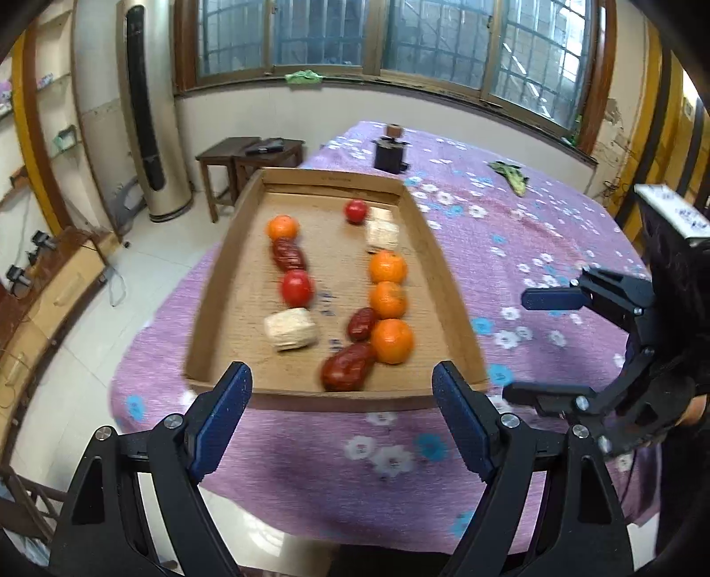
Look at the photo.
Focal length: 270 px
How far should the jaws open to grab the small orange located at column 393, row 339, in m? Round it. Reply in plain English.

The breadth of the small orange located at column 393, row 339 is about 0.03 m.

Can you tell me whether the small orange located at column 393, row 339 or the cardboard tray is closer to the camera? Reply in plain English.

Of the two, the small orange located at column 393, row 339 and the cardboard tray, the one nearest the camera is the small orange.

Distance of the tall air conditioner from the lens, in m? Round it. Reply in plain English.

From the lens, the tall air conditioner is about 1.38 m away.

